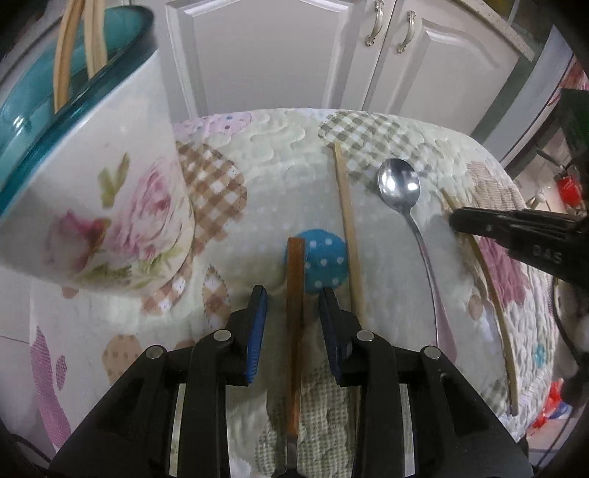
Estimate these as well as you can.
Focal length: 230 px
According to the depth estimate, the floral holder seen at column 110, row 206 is 2.1 in from the camera.
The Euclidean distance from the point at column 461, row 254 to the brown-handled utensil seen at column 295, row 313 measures 5.5 in.
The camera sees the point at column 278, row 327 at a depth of 4.7 in.
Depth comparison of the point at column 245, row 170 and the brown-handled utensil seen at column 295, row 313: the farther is the point at column 245, row 170.
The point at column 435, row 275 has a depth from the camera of 5.4 in.
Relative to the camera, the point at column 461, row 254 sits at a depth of 5.7 in.
